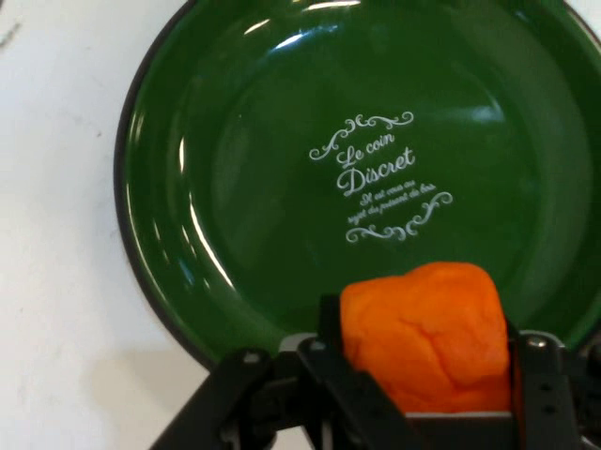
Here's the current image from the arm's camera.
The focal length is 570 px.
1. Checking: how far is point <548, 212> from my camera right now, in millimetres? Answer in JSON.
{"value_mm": 256}
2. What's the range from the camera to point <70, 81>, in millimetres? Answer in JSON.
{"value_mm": 285}
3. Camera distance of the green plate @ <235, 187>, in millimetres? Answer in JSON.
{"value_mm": 266}
